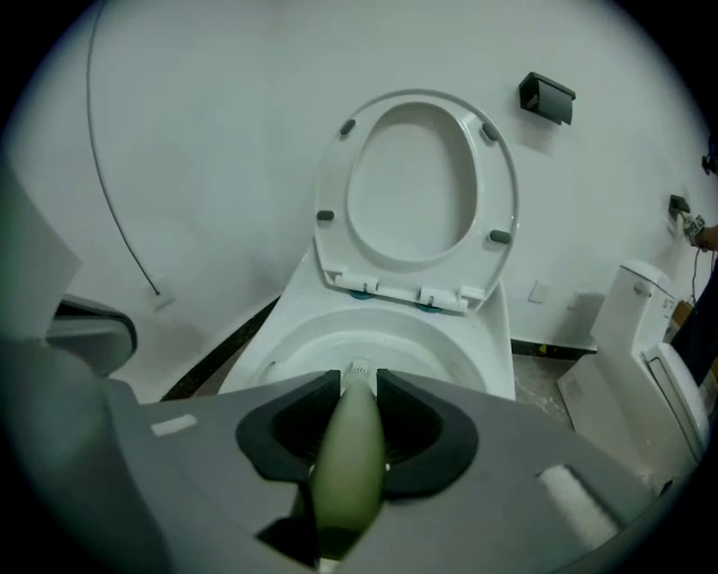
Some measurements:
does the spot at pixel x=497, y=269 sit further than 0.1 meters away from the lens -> Yes
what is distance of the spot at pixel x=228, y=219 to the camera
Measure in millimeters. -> Approx. 535 millimeters
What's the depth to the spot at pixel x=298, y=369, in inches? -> Approx. 10.2 inches
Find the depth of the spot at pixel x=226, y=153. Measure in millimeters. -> Approx. 442 millimeters
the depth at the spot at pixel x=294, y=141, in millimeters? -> Approx. 554 millimeters
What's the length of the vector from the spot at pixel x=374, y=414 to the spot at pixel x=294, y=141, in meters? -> Approx. 0.879 meters
